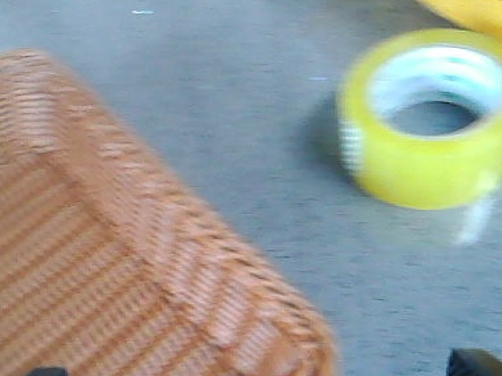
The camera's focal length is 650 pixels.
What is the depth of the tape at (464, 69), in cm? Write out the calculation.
True size ≈ 11.8 cm
Opposite edges: (434, 29), (446, 207)
Size in pixels = √((446 − 434)² + (207 − 29)²) = 178 px
Depth = focal length × true size ÷ size in pixels = 650 × 11.8 ÷ 178 = 43.1 cm
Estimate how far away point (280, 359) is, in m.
0.308
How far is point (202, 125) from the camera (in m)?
0.474
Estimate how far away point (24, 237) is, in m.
0.423
